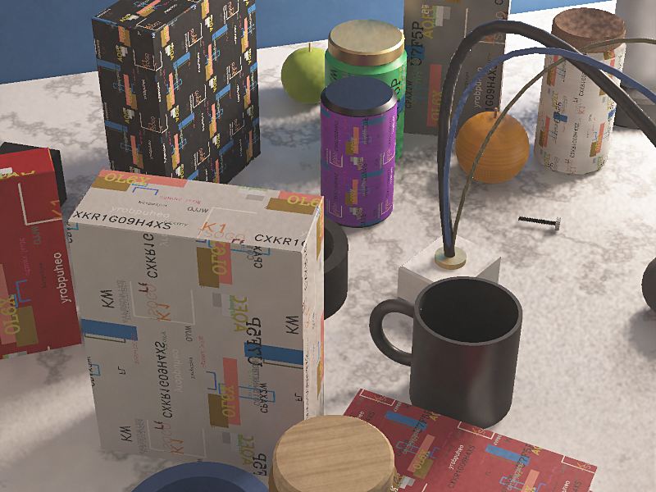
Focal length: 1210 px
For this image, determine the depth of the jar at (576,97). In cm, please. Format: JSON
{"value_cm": 109.5}
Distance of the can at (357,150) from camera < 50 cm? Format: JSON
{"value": false}
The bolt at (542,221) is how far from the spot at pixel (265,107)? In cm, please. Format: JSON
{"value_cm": 33.3}
